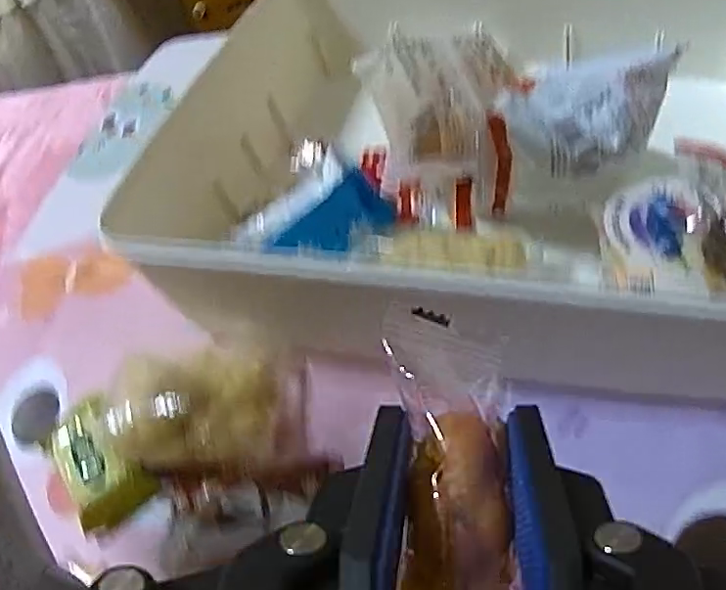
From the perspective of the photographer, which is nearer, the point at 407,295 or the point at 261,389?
the point at 407,295

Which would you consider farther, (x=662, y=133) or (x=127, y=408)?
(x=662, y=133)

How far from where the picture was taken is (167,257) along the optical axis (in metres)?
0.234

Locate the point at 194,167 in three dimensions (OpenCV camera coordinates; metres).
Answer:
(-0.093, -0.067, 0.311)

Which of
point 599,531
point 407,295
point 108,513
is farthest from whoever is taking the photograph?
point 108,513

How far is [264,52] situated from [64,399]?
244 millimetres

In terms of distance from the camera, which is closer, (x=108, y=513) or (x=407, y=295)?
(x=407, y=295)

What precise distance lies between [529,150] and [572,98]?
0.038 meters

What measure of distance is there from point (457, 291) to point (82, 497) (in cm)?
20.8

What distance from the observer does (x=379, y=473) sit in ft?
0.304

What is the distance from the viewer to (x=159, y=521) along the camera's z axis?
0.262m

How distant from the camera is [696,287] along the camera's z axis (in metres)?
0.218

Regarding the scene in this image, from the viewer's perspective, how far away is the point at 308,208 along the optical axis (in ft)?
0.930

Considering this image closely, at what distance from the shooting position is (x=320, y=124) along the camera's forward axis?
1.288ft

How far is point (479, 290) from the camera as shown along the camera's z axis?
7.43 inches

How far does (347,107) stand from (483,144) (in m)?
0.178

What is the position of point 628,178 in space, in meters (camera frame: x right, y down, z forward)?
(0.121, -0.053, 0.253)

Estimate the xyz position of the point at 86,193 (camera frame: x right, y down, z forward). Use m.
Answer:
(-0.218, -0.075, 0.429)

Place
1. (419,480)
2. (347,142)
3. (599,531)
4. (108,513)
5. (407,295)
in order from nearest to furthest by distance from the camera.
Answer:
1. (599,531)
2. (419,480)
3. (407,295)
4. (108,513)
5. (347,142)

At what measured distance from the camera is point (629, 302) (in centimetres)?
17.0

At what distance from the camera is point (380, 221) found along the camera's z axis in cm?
29.9

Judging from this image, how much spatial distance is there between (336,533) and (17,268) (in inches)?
16.46

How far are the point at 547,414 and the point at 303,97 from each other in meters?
0.271
